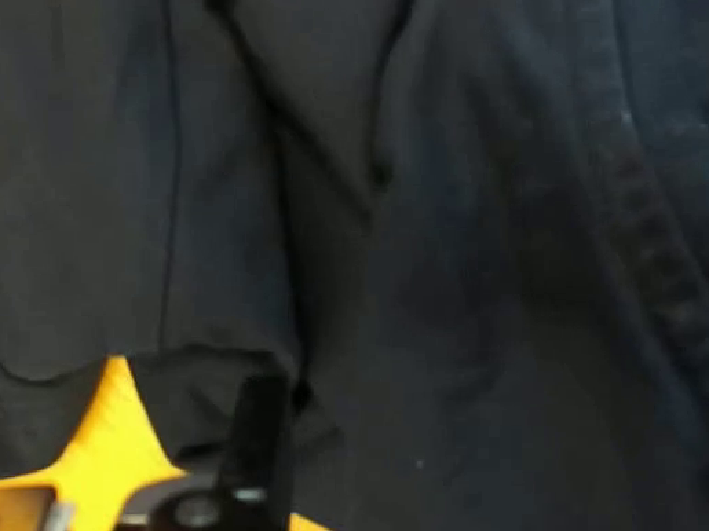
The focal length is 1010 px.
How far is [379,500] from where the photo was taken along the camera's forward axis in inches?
7.75

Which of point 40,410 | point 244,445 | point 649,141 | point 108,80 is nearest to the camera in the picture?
point 244,445

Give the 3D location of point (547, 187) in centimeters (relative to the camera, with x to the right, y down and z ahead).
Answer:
(3.2, -1.3, 16.8)

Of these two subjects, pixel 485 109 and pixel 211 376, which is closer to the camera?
pixel 485 109

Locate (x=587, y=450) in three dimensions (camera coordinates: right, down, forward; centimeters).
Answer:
(4.0, 3.2, 17.3)

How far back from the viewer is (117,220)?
197 mm

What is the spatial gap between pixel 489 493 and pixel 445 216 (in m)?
0.05

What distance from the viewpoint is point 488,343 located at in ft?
0.59

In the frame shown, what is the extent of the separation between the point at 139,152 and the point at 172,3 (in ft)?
0.10

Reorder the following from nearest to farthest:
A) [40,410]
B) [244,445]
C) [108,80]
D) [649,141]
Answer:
1. [244,445]
2. [649,141]
3. [108,80]
4. [40,410]

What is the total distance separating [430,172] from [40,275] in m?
0.09

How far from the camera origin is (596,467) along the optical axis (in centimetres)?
17.2

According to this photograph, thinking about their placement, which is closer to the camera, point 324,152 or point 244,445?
point 244,445

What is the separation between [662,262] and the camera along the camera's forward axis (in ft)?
0.52

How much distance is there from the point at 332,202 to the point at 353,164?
0.042 ft

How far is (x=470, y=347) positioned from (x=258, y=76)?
0.07 metres

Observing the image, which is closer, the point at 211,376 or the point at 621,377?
the point at 621,377

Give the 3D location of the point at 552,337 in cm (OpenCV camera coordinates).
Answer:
(3.4, 1.3, 17.4)

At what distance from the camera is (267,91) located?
0.20m

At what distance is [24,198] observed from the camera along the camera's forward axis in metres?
0.21

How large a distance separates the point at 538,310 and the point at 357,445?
48mm

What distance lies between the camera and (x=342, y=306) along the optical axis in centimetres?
19.7

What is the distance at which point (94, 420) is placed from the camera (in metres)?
0.27
